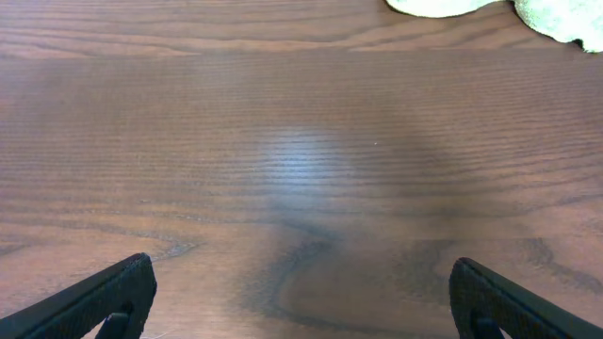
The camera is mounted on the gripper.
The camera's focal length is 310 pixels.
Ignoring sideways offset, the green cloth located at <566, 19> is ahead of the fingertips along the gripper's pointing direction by 23.5 centimeters.
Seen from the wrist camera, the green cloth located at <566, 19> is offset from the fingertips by 24.0 centimeters right.
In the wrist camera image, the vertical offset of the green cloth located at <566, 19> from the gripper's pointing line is 8.0 centimeters up.
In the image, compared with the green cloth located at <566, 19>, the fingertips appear lower.
